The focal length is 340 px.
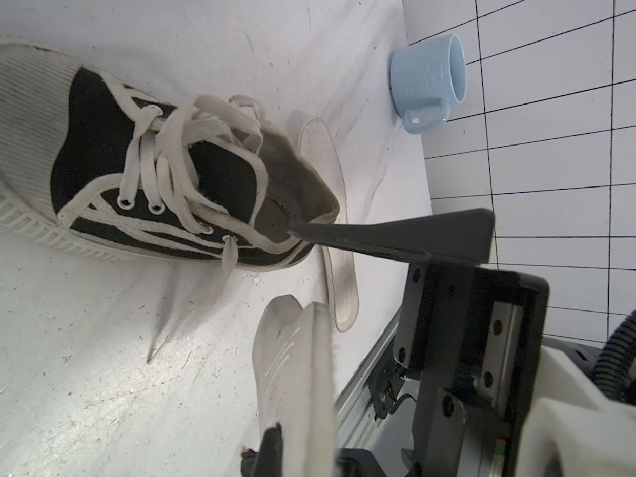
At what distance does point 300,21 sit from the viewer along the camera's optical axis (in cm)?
36.8

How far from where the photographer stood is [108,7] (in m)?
0.208

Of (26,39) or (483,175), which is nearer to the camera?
(26,39)

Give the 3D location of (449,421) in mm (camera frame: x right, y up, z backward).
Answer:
(53, -70, -146)

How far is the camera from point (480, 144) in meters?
0.635

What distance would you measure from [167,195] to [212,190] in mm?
23

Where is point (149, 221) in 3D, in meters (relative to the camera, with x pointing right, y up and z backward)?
(-0.090, 0.008, -0.176)

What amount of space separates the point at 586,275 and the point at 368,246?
0.635 m

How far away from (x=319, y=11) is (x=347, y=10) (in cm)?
6.7

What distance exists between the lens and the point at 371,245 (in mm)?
145

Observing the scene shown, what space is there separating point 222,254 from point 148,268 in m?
0.066

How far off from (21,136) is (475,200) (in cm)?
67.4

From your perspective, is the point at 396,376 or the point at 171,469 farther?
the point at 396,376

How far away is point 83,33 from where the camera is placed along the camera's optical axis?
0.642 ft

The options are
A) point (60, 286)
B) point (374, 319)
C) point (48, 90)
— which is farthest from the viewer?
point (374, 319)

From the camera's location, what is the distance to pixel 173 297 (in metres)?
0.244

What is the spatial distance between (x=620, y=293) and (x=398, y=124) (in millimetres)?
436

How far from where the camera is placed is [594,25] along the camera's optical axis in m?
0.520

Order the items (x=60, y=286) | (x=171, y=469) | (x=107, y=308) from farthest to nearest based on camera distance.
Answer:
(x=171, y=469) > (x=107, y=308) > (x=60, y=286)

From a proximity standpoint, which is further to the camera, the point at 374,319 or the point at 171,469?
the point at 374,319

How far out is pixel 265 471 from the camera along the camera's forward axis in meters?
0.071

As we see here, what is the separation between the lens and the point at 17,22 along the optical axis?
0.169 meters

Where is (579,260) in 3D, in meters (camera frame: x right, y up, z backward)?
(0.426, -0.035, -0.621)
